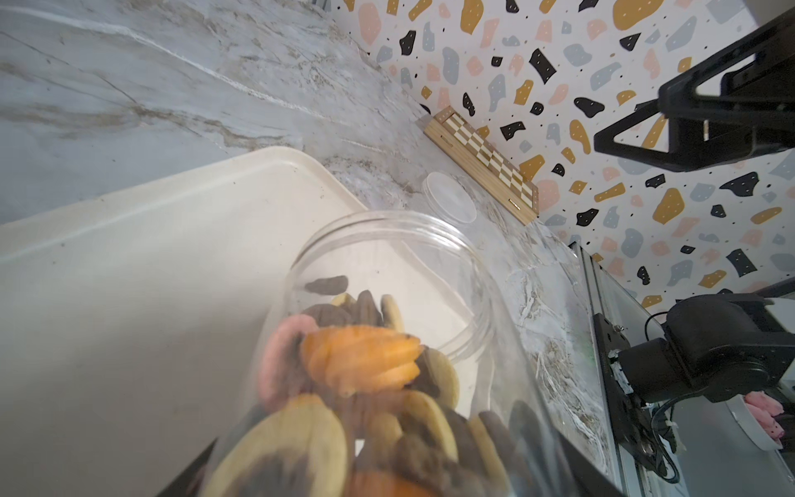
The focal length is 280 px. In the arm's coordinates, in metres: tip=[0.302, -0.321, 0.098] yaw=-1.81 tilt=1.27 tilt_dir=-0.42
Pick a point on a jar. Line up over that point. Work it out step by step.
Jar: at (390, 399)
Where the gripper would land: (317, 458)
Error right in the picture: about -0.027 m, after correcting for the viewing angle (in raw pixels, the point is right of the landing spot)
Error up in the picture: about -0.012 m, after correcting for the viewing angle (in raw pixels, the point is above the landing spot)
Picture right, in the arm's axes = (cos(yaw), sin(yaw)) = (cos(-1.81), sin(-1.81)) = (-0.237, -0.972)
Picture up, in the arm's axes = (-sin(yaw), cos(yaw)) = (0.972, -0.237)
Move = error right * picture right + error up * picture up = -0.027 * (-0.237, -0.972) + (-0.012) * (0.972, -0.237) = (-0.005, 0.029) m
New position = tip + move = (0.302, -0.321) + (-0.005, 0.029) = (0.297, -0.292) m
Length of the move = sqrt((-0.005)^2 + 0.029^2) = 0.029 m
Lined up before moving (within 0.02 m)? 0.029 >= 0.02, so no
